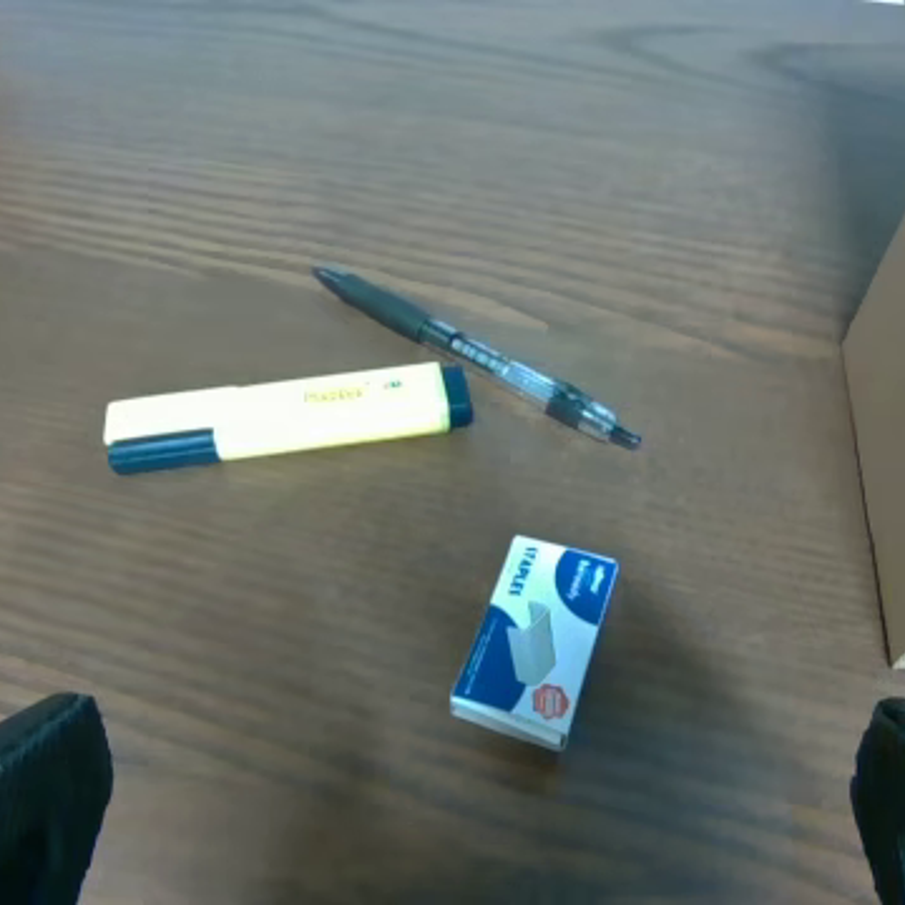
[request] What's the straight-line gap from fingertip to the pen at pixel x=566, y=403?
[reply] 193 mm
[request] How far ahead of the fingertips, in the direction they point, is the highlighter at pixel x=227, y=423?
[reply] 166 mm
[request] How far does the hand need to go straight ahead to be even with the dark blue cap at pixel x=172, y=451?
[reply] 160 mm
[request] am I lined up on the highlighter at pixel x=227, y=423 to within 40 mm
Reply YES or NO.
[reply] NO
[request] Is the tool tip left of the dark blue cap at pixel x=172, y=451? Reply YES or NO.
[reply] NO
